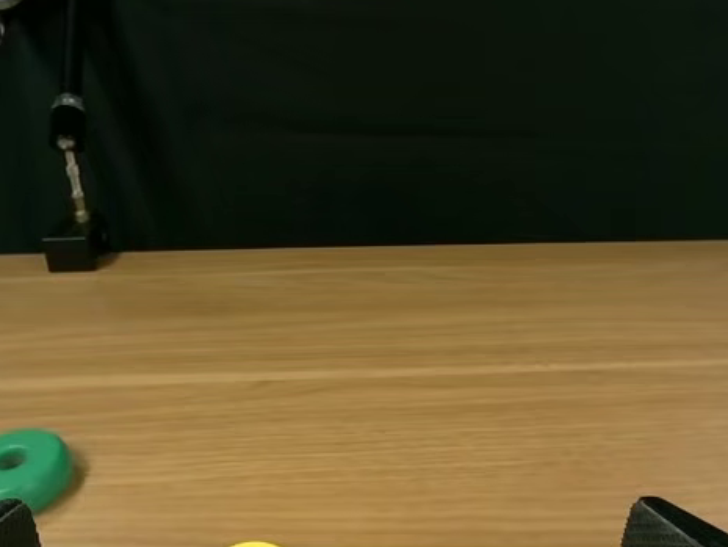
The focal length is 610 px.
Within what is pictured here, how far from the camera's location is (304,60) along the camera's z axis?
0.67m

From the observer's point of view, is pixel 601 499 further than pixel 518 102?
No

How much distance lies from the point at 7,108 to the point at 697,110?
2.496 ft

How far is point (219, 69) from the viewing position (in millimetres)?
673

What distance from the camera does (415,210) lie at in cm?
74.3

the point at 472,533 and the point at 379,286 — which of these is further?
the point at 379,286

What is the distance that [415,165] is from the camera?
28.42 inches

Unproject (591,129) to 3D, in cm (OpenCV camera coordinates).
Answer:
(25.6, -16.2, 71.5)

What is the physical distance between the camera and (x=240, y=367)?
1.399ft

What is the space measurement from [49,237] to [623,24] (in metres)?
0.63

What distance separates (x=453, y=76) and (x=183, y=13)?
0.975ft

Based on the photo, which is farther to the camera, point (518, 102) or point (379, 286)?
point (518, 102)

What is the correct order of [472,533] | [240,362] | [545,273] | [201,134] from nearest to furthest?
[472,533] < [240,362] < [545,273] < [201,134]

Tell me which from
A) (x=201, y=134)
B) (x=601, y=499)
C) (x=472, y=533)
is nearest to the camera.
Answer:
(x=472, y=533)

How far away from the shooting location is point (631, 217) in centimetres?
75.7

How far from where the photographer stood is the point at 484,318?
501 mm

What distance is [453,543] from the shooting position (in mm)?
293

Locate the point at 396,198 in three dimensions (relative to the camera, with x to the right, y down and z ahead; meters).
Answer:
(0.038, -0.089, 0.736)

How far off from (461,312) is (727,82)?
44.3 cm

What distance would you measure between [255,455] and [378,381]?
106 millimetres

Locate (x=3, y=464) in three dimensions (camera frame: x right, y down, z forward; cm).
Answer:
(-19.4, 10.3, 30.8)

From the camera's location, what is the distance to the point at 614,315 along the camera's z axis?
0.51 meters

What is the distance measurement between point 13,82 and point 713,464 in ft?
2.32
